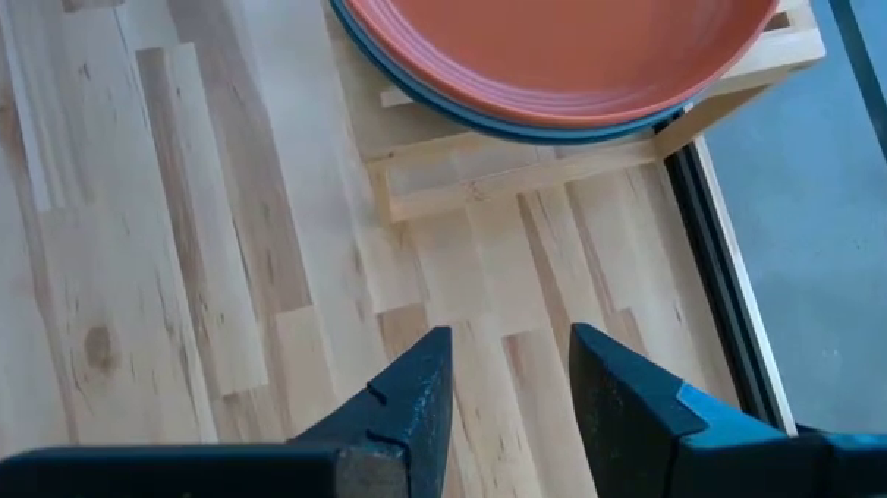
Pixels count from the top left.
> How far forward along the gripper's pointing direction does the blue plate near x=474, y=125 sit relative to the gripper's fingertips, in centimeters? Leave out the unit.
9.9
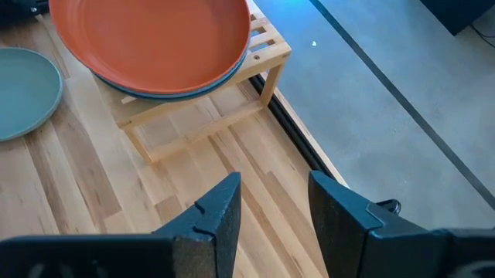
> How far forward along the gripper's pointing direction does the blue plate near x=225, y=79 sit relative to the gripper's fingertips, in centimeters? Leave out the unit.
19.8
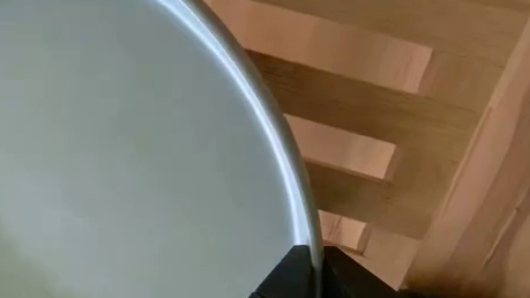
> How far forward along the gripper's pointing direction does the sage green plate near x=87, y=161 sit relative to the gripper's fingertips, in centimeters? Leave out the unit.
2.6
